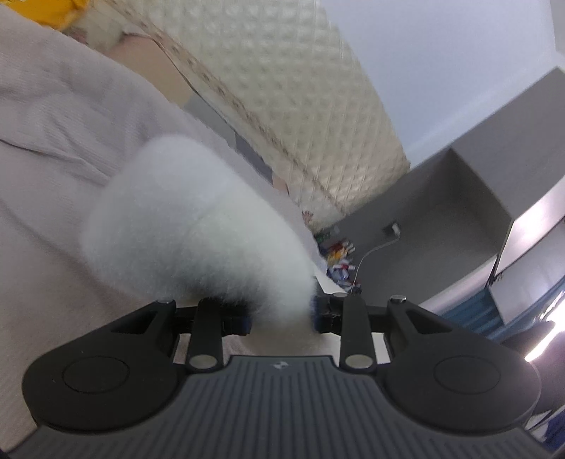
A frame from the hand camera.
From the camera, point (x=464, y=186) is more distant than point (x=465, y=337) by 1.056 m.
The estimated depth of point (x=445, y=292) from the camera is 1.092 m.
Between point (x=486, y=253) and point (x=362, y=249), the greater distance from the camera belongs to point (x=362, y=249).
